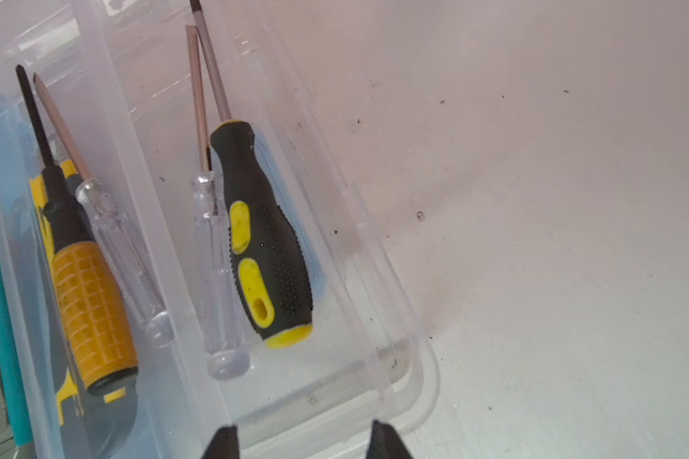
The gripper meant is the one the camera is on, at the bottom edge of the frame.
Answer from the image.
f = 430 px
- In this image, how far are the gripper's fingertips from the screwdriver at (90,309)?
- The screwdriver at (90,309) sits 0.104 m from the gripper's fingertips.
